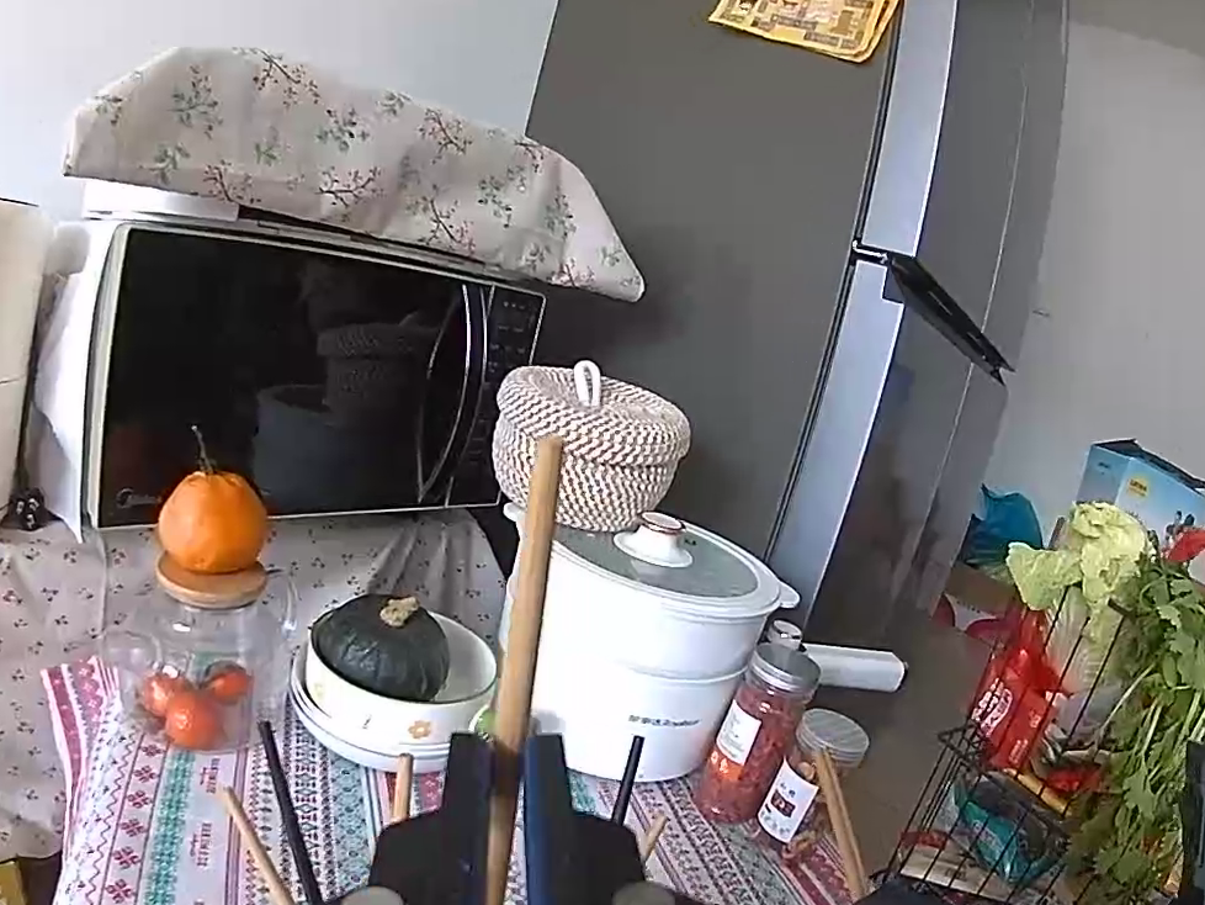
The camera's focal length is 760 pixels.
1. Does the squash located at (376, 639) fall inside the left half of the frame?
yes
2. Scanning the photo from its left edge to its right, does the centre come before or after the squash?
after
